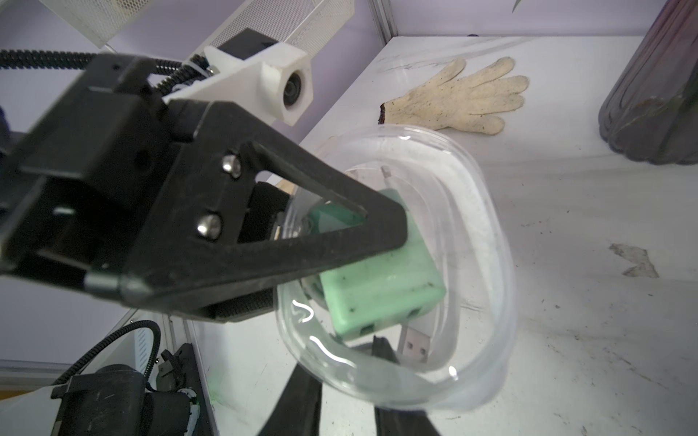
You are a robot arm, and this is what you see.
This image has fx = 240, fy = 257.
Comparing the spot at pixel 570,377 and the spot at pixel 596,219, the smaller distance from the camera belongs to the spot at pixel 570,377.
The distance between the lens and the spot at pixel 400,307 is 0.079 m.
Comparing the spot at pixel 604,185 with the spot at pixel 524,367, the nearer to the camera is the spot at pixel 524,367.
The spot at pixel 140,273 sits 0.057 m from the camera.
Going straight from the spot at pixel 400,307 to the spot at pixel 140,273 covers 0.071 m.
The distance from the camera to the spot at pixel 478,133 comes out to 0.350 m.
